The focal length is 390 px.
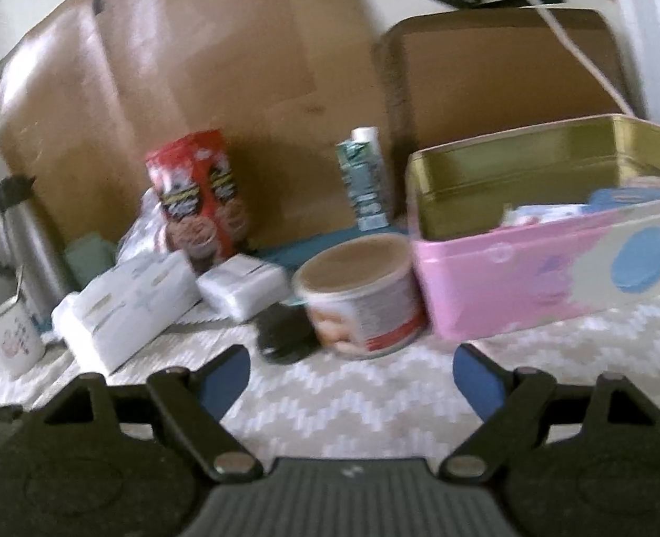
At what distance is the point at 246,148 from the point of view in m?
0.538

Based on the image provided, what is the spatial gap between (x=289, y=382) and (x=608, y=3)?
64.7 centimetres

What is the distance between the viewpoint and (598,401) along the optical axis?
0.068m

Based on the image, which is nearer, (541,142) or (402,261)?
(402,261)

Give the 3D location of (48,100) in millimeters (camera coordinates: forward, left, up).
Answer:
(531, 521, 300)

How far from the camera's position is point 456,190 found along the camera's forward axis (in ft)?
1.548

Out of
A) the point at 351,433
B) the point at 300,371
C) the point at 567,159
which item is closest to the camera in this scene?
the point at 351,433

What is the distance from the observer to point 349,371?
239 millimetres

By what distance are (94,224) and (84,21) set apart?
0.370 meters

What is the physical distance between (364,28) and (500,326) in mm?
419

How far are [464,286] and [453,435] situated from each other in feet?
0.280

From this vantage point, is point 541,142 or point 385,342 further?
point 541,142

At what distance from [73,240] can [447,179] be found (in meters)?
0.675

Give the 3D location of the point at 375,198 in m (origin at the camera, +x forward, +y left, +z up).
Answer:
(0.476, -0.056, 0.086)

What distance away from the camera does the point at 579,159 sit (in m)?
0.417

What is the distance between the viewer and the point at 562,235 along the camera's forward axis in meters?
0.189

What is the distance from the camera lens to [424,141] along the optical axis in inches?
19.19

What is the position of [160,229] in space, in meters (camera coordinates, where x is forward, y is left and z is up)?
(0.528, 0.246, 0.054)

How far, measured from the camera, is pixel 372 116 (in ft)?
1.626

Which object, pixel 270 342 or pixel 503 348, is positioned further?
pixel 270 342

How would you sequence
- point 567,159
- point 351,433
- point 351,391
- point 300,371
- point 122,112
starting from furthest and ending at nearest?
point 122,112
point 567,159
point 300,371
point 351,391
point 351,433

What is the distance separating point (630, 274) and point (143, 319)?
404mm

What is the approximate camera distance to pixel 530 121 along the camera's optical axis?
17.34 inches
